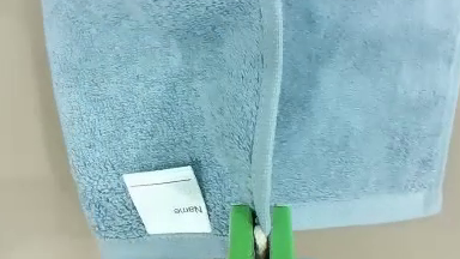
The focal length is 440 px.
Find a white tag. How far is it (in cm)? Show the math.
Location: (168, 200)
Edge pixels: (135, 207), (203, 198)
Size in pixels = √((203 − 135)² + (207 − 198)²) = 69 px
Real size ≈ 3.5 cm
Distance = focal length × real size / size in pixels = 440 × 3.5 / 69 = 22.3 cm
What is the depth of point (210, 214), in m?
0.211
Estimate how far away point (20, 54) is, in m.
0.192
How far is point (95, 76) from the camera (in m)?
0.189
